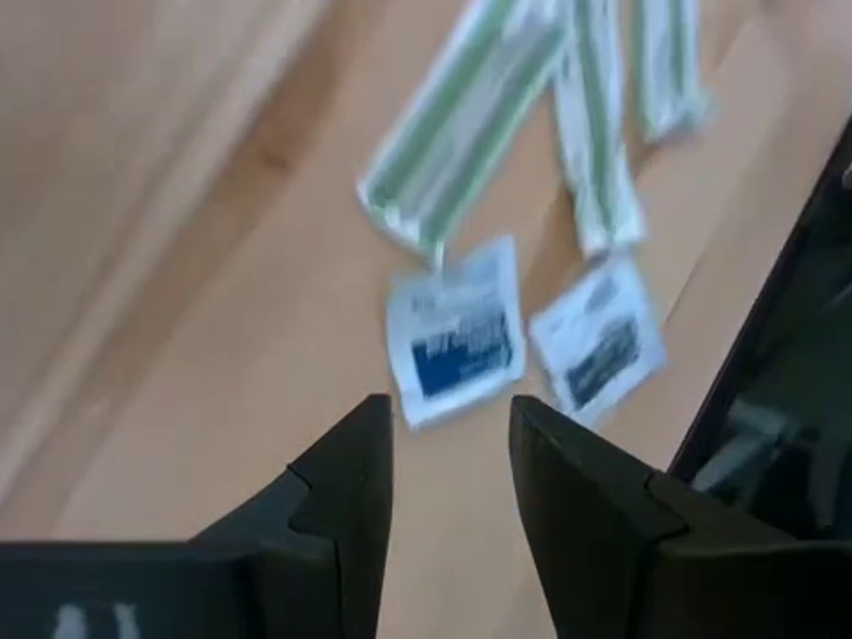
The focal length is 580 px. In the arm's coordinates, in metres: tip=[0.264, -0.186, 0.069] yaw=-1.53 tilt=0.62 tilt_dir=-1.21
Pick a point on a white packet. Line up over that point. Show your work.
White packet: pixel (457, 338)
Spot straight below the gripper: (302, 356)
Gap right in the picture: about 0.055 m
Gap up in the picture: about 0.000 m
Picture right, in the arm's axes = (cos(yaw), sin(yaw)) = (cos(-1.53), sin(-1.53)) = (0.041, -0.999)
Picture up, in the arm's axes = (-sin(yaw), cos(yaw)) = (0.999, 0.041)
Move = gap right * picture right + gap up * picture up = 0.055 * (0.041, -0.999) + 0.000 * (0.999, 0.041) = (0.002, -0.055) m
New position = tip + move = (0.264, -0.186) + (0.002, -0.055) = (0.266, -0.241) m
Length of the move = sqrt(0.002^2 + (-0.055)^2) = 0.055 m
Lined up already (within 0.02 m)? 0.055 >= 0.02, so no
